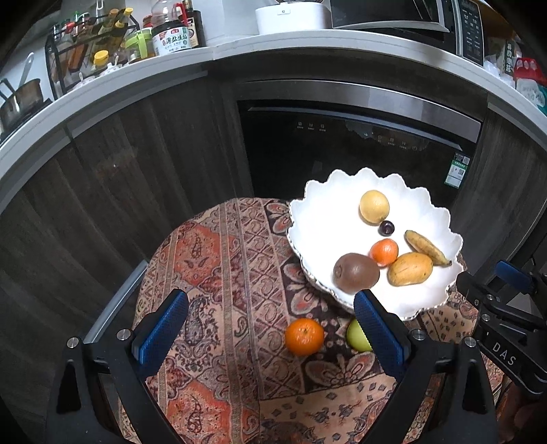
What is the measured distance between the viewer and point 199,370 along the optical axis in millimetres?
220

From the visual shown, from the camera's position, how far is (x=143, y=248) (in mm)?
418

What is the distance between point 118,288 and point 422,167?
2.430ft

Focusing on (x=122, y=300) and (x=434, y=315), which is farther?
(x=122, y=300)

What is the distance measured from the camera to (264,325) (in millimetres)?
263

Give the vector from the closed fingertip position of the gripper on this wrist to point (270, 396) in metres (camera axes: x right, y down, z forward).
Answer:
(0.000, 0.161, 0.064)

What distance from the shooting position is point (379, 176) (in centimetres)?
44.7

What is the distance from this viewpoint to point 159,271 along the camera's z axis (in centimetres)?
34.0

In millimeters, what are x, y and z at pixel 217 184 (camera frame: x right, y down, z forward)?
(-156, -141, 599)

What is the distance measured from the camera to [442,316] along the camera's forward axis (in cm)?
22.0

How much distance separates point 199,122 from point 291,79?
9.68 inches

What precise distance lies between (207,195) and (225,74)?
1.123 ft

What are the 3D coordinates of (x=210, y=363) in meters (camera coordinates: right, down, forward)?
(-0.079, 0.173, 0.228)

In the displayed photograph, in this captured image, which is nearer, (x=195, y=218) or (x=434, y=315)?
(x=434, y=315)

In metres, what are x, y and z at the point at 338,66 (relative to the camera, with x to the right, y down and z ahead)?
(0.137, -0.334, 0.309)

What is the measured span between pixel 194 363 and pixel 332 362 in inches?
7.06

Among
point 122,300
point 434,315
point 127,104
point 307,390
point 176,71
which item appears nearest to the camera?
point 307,390

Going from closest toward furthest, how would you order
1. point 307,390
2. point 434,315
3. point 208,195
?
1. point 307,390
2. point 434,315
3. point 208,195

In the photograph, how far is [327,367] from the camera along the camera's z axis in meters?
0.213

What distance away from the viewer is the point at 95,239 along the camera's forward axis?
297mm

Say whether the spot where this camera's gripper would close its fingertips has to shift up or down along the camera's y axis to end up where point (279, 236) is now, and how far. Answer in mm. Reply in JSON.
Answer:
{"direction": "up", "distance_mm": 27}

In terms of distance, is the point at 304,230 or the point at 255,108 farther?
the point at 255,108

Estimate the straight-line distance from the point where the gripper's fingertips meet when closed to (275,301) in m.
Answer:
0.169

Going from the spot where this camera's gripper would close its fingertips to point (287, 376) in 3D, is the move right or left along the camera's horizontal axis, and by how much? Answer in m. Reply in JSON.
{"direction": "right", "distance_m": 0.021}

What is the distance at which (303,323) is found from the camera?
0.746 ft

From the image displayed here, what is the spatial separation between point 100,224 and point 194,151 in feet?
0.935

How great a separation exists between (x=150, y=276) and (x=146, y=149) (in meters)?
0.252
